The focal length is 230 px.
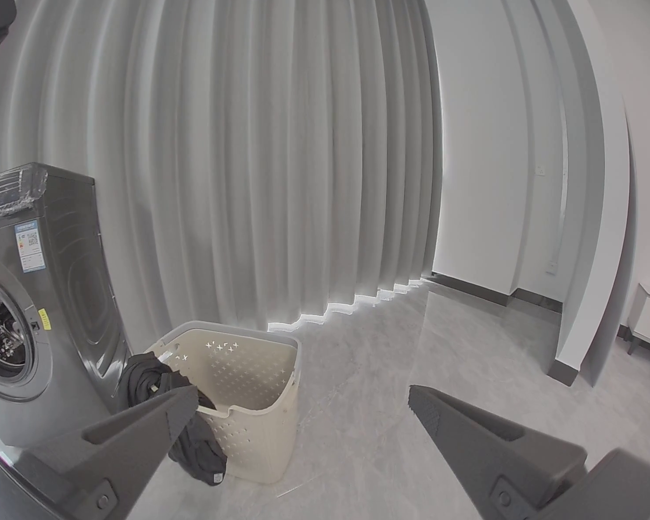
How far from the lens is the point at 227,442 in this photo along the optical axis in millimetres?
375

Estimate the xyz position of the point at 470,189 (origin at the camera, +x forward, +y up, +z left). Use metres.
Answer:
(1.656, 0.572, -1.175)

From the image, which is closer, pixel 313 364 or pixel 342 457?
pixel 342 457

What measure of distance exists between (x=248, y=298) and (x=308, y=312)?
40.6cm

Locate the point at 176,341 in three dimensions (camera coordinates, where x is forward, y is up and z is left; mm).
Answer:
(540, -228, 417)

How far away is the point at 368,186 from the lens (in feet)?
4.481

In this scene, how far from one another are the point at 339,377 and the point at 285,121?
45.64 inches

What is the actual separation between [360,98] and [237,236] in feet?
3.403

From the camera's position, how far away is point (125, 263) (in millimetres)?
707

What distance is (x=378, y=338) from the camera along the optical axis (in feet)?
3.806

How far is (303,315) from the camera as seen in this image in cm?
133.7

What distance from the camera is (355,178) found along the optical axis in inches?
49.95

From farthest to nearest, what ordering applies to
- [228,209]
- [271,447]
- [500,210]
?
[500,210], [228,209], [271,447]

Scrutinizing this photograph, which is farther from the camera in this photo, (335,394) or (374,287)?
(374,287)

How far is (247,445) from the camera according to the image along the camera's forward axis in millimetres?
369

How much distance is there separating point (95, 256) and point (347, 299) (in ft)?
4.384

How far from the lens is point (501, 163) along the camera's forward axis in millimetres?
1410
